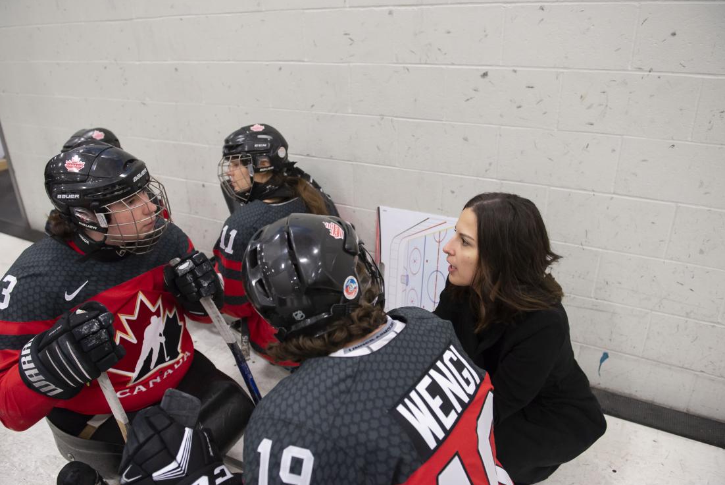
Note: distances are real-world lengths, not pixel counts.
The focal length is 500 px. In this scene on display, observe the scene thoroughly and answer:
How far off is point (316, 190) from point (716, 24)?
1608mm

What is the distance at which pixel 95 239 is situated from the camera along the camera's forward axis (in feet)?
4.99

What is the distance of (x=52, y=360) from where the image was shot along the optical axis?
1.27 meters

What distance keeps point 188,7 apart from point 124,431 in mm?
2213

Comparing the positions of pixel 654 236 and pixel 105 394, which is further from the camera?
pixel 654 236

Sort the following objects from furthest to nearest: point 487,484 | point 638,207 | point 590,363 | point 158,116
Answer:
1. point 158,116
2. point 590,363
3. point 638,207
4. point 487,484

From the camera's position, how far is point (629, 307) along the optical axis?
2158 millimetres

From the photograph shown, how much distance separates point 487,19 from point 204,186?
194 centimetres

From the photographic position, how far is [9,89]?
12.5ft

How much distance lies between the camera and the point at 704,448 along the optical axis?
2.07m

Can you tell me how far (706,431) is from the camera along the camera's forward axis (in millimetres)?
2143

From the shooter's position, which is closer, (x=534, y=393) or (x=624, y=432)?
(x=534, y=393)

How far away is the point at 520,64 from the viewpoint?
1983 mm

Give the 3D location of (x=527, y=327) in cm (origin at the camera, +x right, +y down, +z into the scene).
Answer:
(49, 25, 149)

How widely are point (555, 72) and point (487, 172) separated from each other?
0.48 m

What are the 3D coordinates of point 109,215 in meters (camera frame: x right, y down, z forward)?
(-0.75, -0.08, 1.47)

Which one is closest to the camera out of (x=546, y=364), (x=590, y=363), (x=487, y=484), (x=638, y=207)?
(x=487, y=484)

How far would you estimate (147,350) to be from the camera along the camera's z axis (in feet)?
5.33

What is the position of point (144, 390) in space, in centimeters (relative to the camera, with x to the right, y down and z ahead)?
(-74, 50, 167)

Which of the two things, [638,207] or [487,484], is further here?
[638,207]

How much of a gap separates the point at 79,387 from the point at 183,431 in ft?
1.35

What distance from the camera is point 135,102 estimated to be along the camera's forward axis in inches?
124

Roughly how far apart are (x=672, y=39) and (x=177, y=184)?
2.73 meters
